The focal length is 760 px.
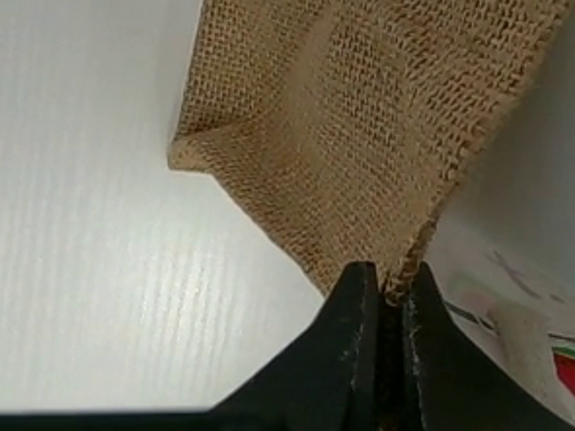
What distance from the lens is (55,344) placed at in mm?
263

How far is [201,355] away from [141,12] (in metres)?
0.125

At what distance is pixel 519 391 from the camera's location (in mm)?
85

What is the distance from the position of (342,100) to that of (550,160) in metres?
0.057

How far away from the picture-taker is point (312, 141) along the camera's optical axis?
180 millimetres

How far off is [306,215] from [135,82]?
3.55 inches

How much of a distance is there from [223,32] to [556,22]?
14.3 centimetres

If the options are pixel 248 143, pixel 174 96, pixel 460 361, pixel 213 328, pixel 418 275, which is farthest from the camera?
pixel 213 328

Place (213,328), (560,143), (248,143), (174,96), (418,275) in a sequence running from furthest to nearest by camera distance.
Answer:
(213,328) > (174,96) > (248,143) > (418,275) > (560,143)

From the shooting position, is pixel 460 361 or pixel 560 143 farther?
pixel 560 143

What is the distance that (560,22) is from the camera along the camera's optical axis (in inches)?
4.19

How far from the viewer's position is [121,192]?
25.2 cm

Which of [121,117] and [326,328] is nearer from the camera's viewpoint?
[326,328]

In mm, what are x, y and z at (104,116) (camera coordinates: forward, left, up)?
(241, 56, 31)

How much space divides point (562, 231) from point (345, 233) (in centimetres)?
5.1

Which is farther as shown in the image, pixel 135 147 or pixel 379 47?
pixel 135 147

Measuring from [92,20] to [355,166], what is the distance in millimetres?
113

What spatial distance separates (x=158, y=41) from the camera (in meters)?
0.240

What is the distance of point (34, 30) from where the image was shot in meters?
0.225

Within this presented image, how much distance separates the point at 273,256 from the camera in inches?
11.18

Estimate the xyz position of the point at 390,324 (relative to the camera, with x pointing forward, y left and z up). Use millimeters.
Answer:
(110, -15, -16)

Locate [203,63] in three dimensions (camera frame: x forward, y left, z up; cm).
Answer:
(23.9, 2.5, 4.7)

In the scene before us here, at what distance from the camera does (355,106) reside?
0.515 feet
